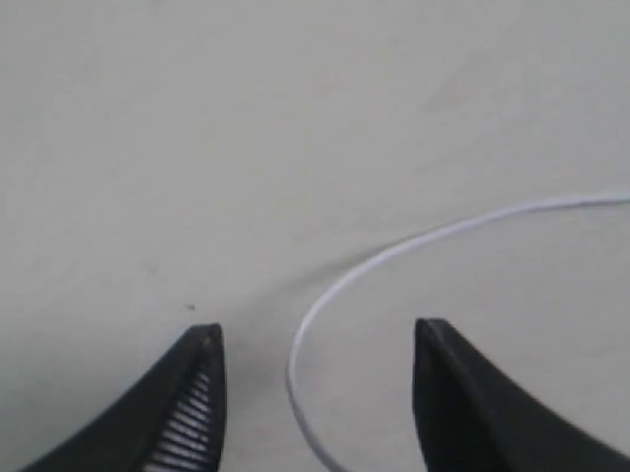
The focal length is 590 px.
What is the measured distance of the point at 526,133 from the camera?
0.130 m

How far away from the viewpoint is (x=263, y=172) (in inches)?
5.65

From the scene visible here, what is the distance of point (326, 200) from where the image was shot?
0.143 m

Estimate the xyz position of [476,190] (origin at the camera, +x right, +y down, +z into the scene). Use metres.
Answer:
(0.037, -0.011, 0.136)

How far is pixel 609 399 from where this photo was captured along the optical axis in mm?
146

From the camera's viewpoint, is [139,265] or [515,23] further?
[139,265]

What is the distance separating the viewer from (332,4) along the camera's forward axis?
0.423 feet

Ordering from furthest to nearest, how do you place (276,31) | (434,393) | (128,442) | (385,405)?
(385,405)
(276,31)
(434,393)
(128,442)

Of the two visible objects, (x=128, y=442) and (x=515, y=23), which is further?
(x=515, y=23)

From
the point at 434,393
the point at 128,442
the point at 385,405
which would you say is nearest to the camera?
the point at 128,442

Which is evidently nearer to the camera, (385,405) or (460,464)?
(460,464)

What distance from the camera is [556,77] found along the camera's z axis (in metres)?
0.125

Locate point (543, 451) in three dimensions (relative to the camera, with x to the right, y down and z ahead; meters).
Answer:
(0.028, 0.026, 0.073)

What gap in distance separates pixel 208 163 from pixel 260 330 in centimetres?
4.6

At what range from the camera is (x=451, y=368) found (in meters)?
0.095

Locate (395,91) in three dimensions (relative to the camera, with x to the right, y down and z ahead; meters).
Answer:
(0.018, -0.033, 0.132)

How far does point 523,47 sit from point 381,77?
30 millimetres

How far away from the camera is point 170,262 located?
0.156m

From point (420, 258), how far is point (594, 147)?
0.045 m

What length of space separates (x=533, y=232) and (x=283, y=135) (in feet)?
0.204

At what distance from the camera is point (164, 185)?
14.9 centimetres

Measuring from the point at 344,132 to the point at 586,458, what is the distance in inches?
3.40

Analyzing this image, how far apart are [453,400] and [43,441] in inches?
5.55
